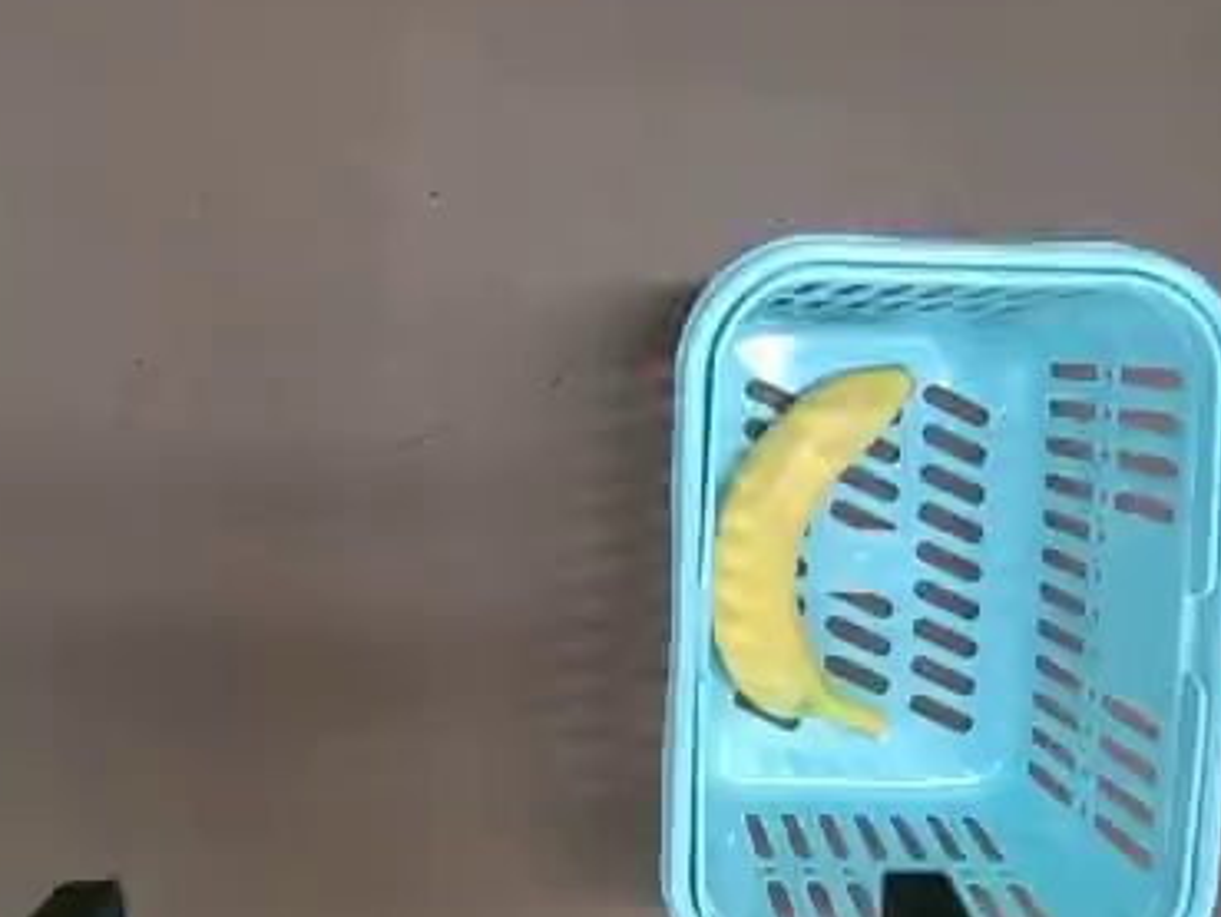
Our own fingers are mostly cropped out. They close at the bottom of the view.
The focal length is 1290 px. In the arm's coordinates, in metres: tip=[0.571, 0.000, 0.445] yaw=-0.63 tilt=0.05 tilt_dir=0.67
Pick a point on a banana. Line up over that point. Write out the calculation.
Banana: at (785, 478)
Spot straight below the gripper: (558, 493)
Error right in the image ≈ 0.099 m
Error up in the image ≈ 0.009 m
Image right, in the arm's axes = (cos(yaw), sin(yaw)) = (cos(-0.63), sin(-0.63)) = (0.808, -0.589)
Image up, in the arm's axes = (-sin(yaw), cos(yaw)) = (0.589, 0.808)
Move = error right × image right + error up × image up = 0.099 × (0.808, -0.589) + 0.009 × (0.589, 0.808) = (0.085, -0.051) m
Target = tip + move = (0.571, 0.000) + (0.085, -0.051) = (0.656, -0.051) m
Length of the move = √(0.085² + (-0.051)²) = 0.099 m
Lined up to begin with (within 0.02 m)? 0.099 ≥ 0.02, so no
